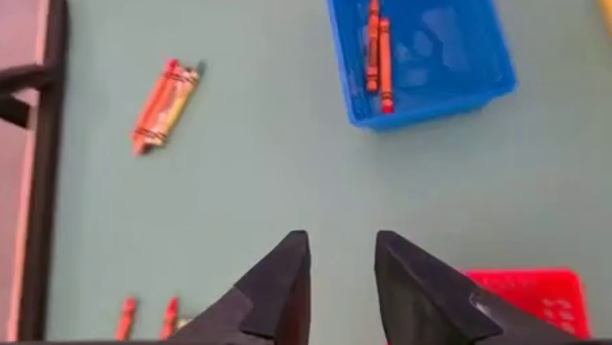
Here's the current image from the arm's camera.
Question: Estimate depth: the surface at 490,120.
Answer: 34.0 cm

Question: closer one? the surface at 513,208 / the surface at 57,146
Answer: the surface at 513,208

Question: Which is nearer to the camera, would you say: the surface at 209,112 or the surface at 463,268?
Answer: the surface at 463,268

Question: I want to know how far the surface at 548,68 is from the camera.
Answer: 33.8 cm

Question: Is the surface at 590,281 more than 20 cm from where the picture was taken?
Answer: yes

Question: Q: distance between the surface at 548,68 and the surface at 513,208?
Answer: 11.3 cm

